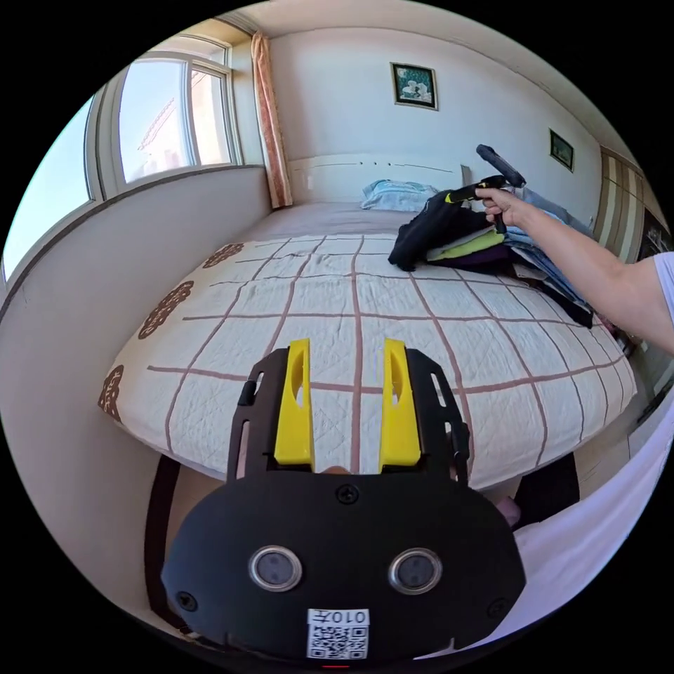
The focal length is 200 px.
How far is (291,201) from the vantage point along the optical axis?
5.890ft

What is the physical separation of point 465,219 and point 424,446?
850 mm

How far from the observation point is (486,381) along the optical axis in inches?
13.50

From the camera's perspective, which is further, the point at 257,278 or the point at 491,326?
the point at 257,278

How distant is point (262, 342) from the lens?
0.467 metres

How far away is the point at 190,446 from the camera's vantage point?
0.314 m

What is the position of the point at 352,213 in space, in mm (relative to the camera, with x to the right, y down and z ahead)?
(115, -1088, 1449)

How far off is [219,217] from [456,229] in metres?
1.487

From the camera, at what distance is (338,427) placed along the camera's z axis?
1.048 ft

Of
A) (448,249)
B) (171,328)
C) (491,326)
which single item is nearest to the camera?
(491,326)

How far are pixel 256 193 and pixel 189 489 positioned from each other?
2.420 m

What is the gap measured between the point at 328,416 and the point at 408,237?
0.656 m

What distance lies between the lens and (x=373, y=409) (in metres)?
0.334

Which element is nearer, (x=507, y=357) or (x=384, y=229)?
(x=507, y=357)

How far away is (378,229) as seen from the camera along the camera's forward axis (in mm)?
1089

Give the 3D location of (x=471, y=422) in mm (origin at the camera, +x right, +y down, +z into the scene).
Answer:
(242, 145, 296)

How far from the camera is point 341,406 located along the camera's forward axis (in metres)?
0.342

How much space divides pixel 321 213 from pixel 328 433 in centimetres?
176.0

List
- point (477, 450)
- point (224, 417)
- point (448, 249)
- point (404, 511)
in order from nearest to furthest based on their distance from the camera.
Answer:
point (404, 511)
point (477, 450)
point (224, 417)
point (448, 249)

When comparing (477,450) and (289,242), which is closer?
(477,450)

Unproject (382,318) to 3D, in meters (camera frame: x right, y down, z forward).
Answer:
(0.112, -0.065, 0.502)

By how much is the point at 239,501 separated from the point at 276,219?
1.960 m

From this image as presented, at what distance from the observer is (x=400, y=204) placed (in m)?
1.559
